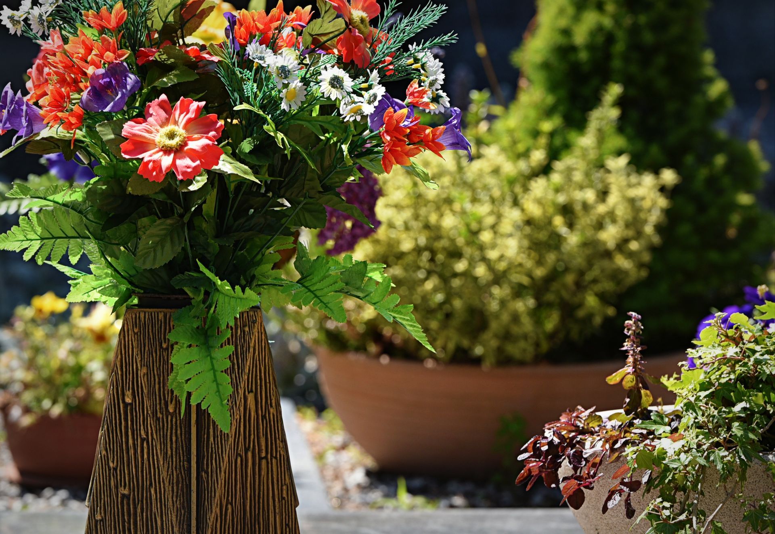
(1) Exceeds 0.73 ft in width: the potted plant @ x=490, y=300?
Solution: Yes
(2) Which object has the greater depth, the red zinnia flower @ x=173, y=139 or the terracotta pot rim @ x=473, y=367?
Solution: The more distant is the terracotta pot rim.
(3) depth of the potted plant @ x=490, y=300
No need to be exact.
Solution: About 5 ft.
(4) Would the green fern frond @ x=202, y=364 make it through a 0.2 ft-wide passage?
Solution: Yes
